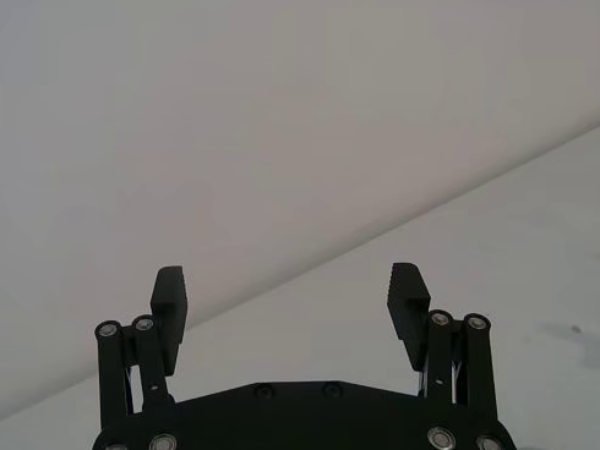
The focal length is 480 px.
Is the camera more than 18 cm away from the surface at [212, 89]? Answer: yes
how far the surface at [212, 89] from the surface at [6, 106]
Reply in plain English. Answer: ~11.7 cm
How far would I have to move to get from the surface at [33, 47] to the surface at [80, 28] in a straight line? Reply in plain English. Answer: roughly 2.6 cm
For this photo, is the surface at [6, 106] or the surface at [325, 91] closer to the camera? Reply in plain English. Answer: Looks like the surface at [6, 106].
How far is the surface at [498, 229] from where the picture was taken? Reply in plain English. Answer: The depth is 37.3 cm.
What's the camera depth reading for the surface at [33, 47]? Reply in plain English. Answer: 24.2 cm, roughly.
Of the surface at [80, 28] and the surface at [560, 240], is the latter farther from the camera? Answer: yes
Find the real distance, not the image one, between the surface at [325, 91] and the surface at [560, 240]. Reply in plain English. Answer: Approximately 20.0 cm.
